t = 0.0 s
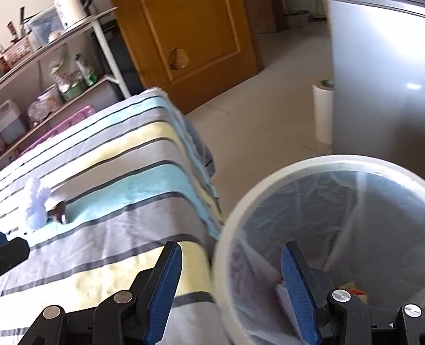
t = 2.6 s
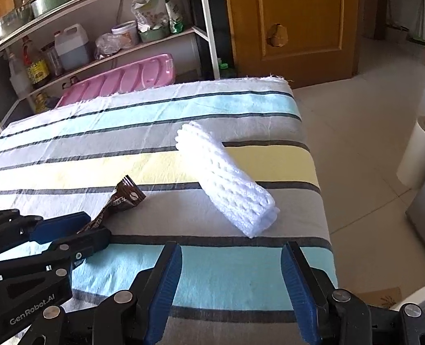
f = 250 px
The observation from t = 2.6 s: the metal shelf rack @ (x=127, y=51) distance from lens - 105.1 cm
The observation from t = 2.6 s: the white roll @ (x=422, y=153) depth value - 61.3 cm
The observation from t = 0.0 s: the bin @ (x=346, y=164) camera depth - 25.3 cm
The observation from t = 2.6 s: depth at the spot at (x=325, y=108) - 112.9 cm
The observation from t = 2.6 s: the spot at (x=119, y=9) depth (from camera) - 104.0 cm
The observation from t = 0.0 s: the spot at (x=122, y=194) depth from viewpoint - 24.6 cm
